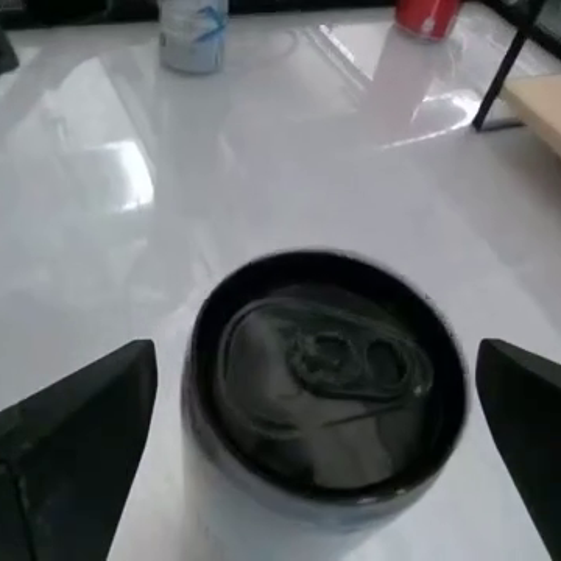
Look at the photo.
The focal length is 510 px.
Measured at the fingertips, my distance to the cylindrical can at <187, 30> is thirty-seven centimetres.
